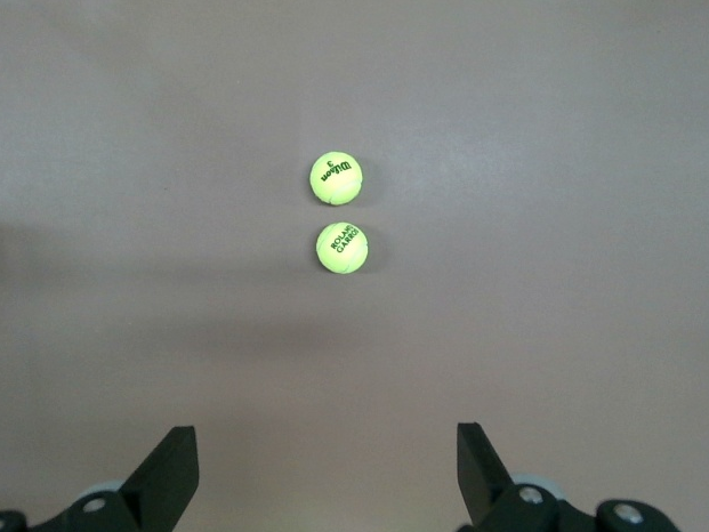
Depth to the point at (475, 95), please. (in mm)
597 mm

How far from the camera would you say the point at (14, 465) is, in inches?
27.2 in

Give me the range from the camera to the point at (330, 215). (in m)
0.624 m

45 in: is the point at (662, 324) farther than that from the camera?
No

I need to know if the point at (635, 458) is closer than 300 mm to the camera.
No

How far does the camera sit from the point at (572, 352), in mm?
643 mm

